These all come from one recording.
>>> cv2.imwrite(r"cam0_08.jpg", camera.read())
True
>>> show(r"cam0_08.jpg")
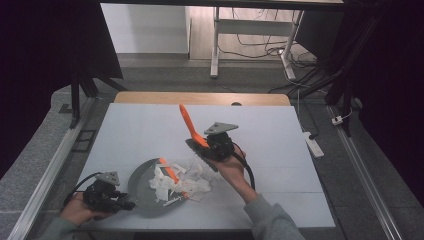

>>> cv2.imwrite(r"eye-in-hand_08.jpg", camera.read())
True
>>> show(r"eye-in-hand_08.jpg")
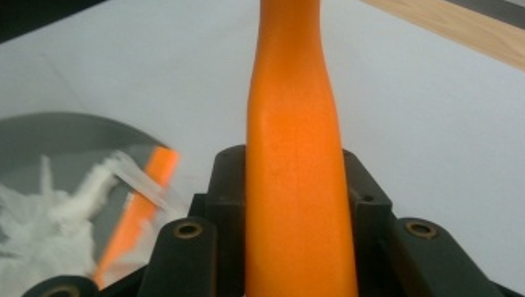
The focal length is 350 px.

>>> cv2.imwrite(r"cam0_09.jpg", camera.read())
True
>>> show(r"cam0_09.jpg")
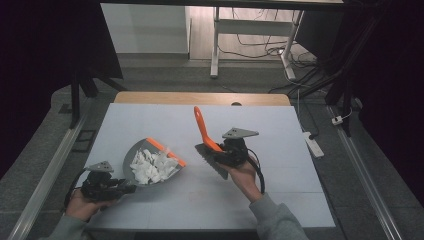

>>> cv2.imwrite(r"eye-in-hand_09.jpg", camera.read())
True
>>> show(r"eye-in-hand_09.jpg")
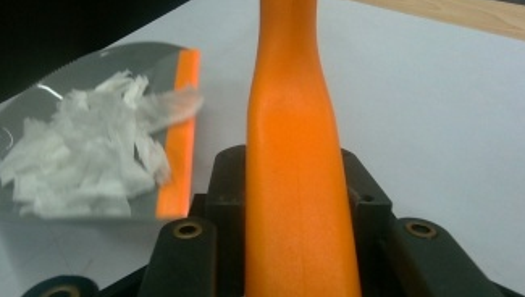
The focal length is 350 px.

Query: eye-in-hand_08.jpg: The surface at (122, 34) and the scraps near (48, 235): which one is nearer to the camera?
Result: the scraps near (48, 235)
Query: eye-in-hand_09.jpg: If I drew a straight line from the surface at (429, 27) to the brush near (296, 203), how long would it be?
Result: around 34.0 cm
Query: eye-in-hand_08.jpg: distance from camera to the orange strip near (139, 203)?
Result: around 23.2 cm
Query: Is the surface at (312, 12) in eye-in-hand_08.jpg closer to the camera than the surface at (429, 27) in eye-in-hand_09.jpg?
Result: yep
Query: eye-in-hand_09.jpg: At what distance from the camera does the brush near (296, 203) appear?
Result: around 7.6 cm
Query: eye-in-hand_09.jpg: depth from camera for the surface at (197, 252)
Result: around 6.4 cm
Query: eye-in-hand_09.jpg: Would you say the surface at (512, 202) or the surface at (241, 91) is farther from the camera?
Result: the surface at (241, 91)
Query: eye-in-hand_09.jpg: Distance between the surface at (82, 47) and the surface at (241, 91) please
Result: around 26.3 cm
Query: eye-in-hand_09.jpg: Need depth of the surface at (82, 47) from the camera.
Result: around 45.6 cm
